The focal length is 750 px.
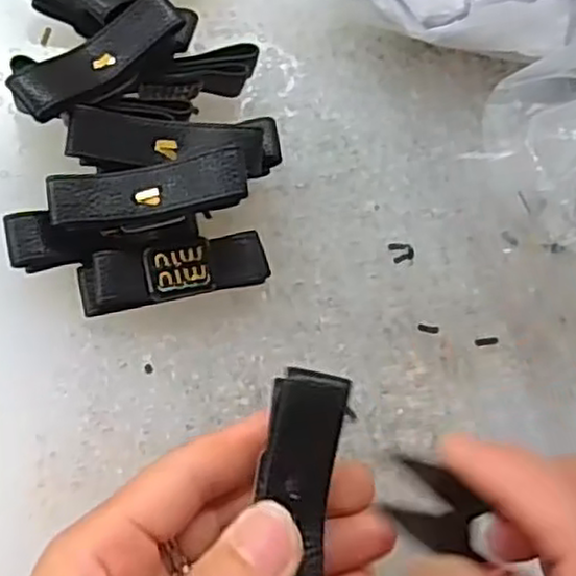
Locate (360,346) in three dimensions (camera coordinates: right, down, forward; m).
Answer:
(0.025, 0.020, 0.278)

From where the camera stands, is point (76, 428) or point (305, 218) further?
point (305, 218)

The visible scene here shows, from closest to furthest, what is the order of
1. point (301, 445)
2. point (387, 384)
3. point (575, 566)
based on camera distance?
point (575, 566) < point (301, 445) < point (387, 384)

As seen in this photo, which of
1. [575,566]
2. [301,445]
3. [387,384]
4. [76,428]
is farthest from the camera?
[387,384]

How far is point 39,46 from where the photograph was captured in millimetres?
272

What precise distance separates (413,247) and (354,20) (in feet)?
0.329

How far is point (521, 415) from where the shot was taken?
0.288 metres

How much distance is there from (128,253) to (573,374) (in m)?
0.167

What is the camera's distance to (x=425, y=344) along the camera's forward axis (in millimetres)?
285

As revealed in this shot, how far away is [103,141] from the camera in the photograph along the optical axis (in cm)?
24.3

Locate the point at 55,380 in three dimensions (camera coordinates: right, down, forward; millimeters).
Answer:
(-77, 31, 248)

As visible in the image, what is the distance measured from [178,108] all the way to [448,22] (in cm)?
11.1

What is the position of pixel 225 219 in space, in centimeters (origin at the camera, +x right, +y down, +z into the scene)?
(-2.3, -2.5, 27.5)

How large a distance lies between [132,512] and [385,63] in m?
0.204

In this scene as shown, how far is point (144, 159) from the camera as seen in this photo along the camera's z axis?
0.248m

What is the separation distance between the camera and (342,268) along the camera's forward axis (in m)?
0.284

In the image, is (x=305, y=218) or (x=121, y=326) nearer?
(x=121, y=326)

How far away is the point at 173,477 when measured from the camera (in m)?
0.208

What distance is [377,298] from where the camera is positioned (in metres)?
0.285

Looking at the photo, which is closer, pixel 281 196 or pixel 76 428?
pixel 76 428

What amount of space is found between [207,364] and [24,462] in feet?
0.221

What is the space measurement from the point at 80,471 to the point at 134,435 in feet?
0.066

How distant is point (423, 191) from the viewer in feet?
0.985
